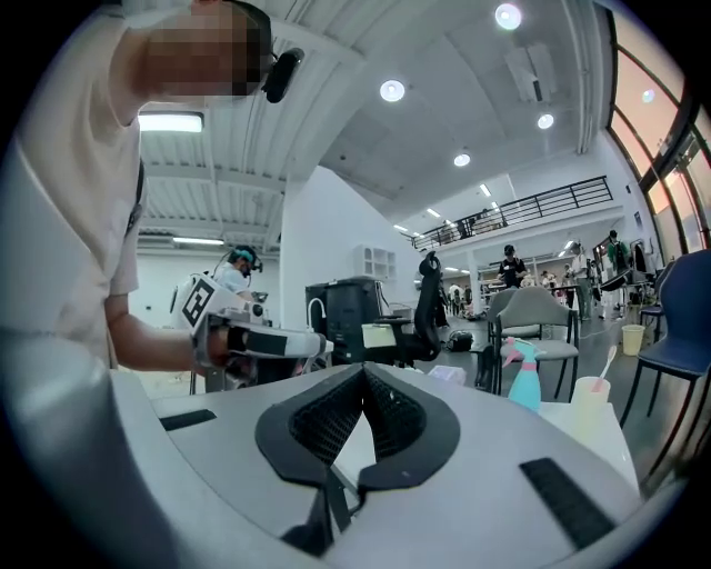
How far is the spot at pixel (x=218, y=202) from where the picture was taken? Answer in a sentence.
It's about 7.4ft away.
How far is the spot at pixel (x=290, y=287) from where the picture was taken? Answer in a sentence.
It's 5.6ft away.
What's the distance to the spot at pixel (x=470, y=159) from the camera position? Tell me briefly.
Maybe 14.5ft.
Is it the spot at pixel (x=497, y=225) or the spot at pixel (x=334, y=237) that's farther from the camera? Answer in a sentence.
The more distant is the spot at pixel (x=497, y=225).
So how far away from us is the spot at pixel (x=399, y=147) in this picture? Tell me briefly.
15.0ft.
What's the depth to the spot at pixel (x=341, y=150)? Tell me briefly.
Roughly 14.9ft from the viewpoint.
